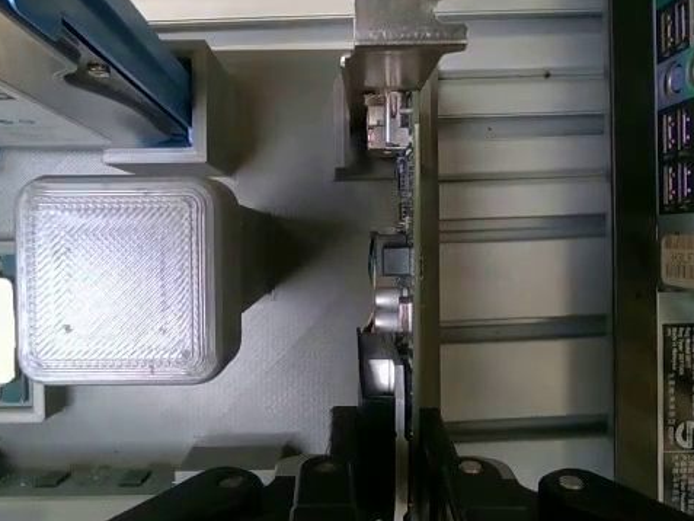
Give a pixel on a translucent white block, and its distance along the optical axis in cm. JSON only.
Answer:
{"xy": [120, 278], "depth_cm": 7.6}

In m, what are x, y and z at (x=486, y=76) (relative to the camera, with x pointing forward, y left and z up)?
(0.220, -0.054, 0.071)

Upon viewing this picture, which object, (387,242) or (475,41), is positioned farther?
(475,41)

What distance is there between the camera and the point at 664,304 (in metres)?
0.205

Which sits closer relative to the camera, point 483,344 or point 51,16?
point 51,16

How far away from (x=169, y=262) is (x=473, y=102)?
0.173 m

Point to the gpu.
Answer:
(406, 229)

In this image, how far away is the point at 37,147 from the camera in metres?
0.204

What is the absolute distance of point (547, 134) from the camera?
0.221 meters

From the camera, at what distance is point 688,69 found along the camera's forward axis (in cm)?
18.1

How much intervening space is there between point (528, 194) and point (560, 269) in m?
0.032

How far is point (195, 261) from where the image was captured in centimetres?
7.6

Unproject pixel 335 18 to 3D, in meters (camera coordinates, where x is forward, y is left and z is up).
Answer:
(0.218, 0.004, 0.093)

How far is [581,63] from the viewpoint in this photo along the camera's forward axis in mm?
220

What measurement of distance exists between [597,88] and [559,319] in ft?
0.298

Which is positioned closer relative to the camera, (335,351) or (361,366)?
(361,366)

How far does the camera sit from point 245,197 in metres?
0.214

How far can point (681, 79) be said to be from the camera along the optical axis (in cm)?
18.6

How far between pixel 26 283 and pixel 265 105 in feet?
0.493
